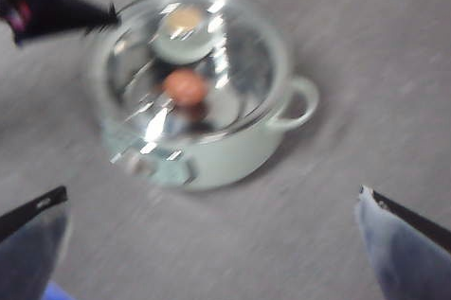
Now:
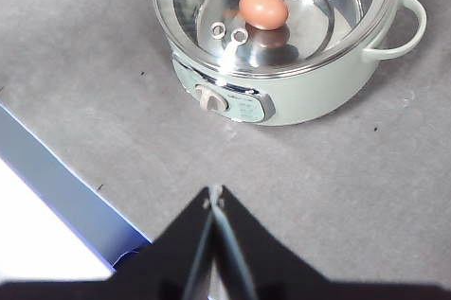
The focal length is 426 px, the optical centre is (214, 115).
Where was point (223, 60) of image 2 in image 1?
[148, 130]
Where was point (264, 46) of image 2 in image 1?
[186, 119]
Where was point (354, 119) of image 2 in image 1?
[266, 184]
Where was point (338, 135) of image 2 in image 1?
[253, 199]
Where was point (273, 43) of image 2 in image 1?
[193, 116]
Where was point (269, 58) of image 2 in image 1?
[190, 128]
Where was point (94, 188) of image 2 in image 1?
hidden
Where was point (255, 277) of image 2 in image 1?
on the gripper
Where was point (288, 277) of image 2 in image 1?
on the gripper
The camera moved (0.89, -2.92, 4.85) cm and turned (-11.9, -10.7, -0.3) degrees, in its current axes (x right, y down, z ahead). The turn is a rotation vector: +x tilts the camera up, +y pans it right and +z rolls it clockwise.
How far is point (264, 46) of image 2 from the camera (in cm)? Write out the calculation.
Match in image 1: (186, 119)
Lens distortion: small
With the camera's turn undone = (186, 119) rotated by (11.9, 10.7, 0.3) degrees = (267, 29)
Shift in y = 29 - 46 = -17 px
Pixels from centre = 29 - 115 = -86 px
Depth = (focal length · move down - pixels from centre · move ahead) / shift = (426 · (-2.92) - (-86) · 4.85) / (-17) = (-1243.92 - (-417.1)) / (-17) = -826.82 / (-17) = 48.6 cm
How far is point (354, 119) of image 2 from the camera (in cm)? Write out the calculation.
Match in image 1: (266, 184)
Lens distortion: small
With the camera's turn undone = (266, 184) rotated by (11.9, 10.7, 0.3) degrees = (349, 96)
Shift in y = 96 - 119 = -23 px
Pixels from centre = 96 - 115 = -19 px
Depth = (focal length · move down - pixels from centre · move ahead) / shift = (426 · (-2.92) - (-19) · 4.85) / (-23) = (-1243.92 - (-92.15)) / (-23) = -1151.77 / (-23) = 50.1 cm
